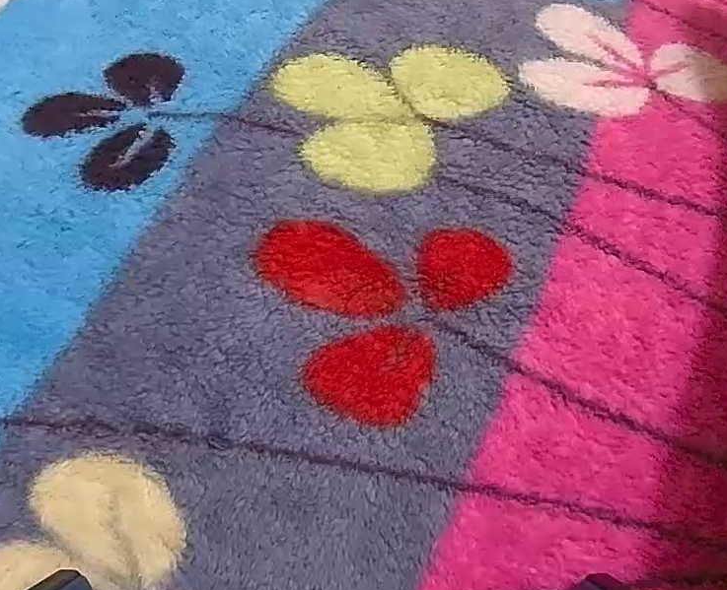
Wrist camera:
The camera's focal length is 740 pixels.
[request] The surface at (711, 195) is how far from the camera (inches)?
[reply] 8.2 in.
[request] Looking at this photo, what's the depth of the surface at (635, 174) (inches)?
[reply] 8.2 in.
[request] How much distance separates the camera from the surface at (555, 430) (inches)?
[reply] 6.5 in.
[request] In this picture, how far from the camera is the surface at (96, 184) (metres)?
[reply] 0.193 m.
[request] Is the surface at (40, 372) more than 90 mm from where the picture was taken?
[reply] Yes.
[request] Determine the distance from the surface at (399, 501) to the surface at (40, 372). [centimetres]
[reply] 9.0 cm.
